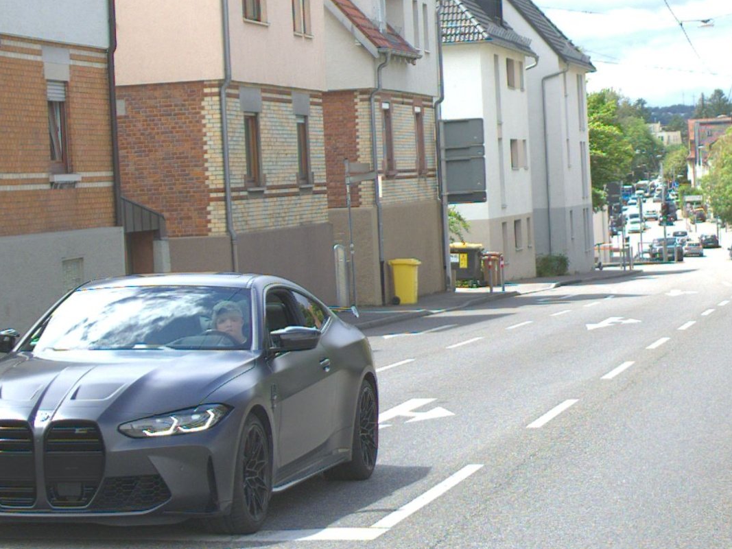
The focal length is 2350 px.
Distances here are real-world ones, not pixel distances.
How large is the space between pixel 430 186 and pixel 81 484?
157ft

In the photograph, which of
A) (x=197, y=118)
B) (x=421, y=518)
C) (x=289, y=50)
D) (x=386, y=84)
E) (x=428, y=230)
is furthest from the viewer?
(x=428, y=230)

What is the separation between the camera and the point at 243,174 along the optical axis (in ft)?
138

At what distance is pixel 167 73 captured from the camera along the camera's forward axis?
42221mm

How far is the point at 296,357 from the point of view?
1369cm

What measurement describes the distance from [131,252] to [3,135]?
16.9ft

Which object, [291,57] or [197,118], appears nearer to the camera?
[197,118]

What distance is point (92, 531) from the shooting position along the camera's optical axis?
13.2 meters

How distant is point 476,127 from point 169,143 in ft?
72.7

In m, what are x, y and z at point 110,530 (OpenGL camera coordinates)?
(-1.43, -1.42, -13.13)

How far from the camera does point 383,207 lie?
55.2 meters

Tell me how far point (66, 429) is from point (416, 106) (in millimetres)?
46743

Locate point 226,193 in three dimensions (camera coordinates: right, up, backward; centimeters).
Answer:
(-250, 144, -4212)

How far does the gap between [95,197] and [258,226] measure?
369 inches

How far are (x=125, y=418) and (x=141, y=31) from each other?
3035 centimetres

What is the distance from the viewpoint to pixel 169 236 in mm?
37964

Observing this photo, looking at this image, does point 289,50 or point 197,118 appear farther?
point 289,50

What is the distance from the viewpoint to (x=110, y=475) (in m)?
11.9

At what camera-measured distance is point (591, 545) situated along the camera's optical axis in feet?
40.1

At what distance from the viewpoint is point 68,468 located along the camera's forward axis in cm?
1220

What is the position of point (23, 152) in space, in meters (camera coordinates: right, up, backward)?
(-4.52, 1.59, -30.96)

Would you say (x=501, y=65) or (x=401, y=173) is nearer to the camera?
(x=401, y=173)

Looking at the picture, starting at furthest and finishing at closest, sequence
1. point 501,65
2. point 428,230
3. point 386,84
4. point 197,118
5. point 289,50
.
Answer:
point 501,65
point 428,230
point 386,84
point 289,50
point 197,118
